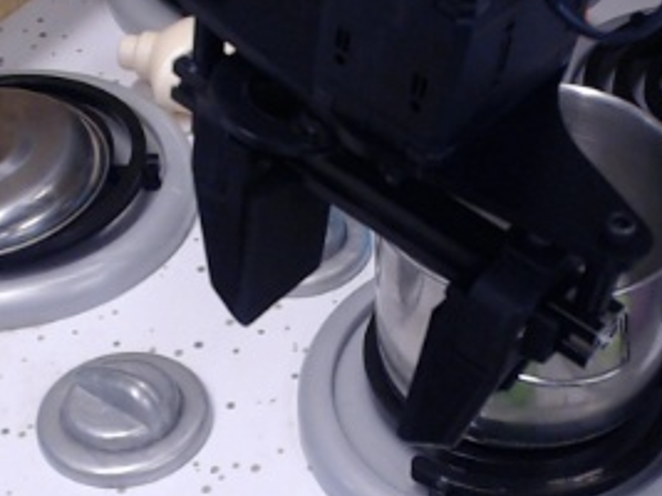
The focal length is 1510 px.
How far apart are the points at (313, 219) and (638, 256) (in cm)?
9.1
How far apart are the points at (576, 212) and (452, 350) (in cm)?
3.6
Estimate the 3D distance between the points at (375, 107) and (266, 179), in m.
0.042
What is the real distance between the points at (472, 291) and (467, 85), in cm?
3.6
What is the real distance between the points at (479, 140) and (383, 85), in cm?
2.1
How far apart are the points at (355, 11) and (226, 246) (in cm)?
6.8
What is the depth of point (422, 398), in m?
0.286
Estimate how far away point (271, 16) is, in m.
0.277
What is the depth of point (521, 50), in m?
0.260
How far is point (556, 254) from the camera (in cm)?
26.2
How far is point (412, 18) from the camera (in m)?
0.240
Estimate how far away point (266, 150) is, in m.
0.284
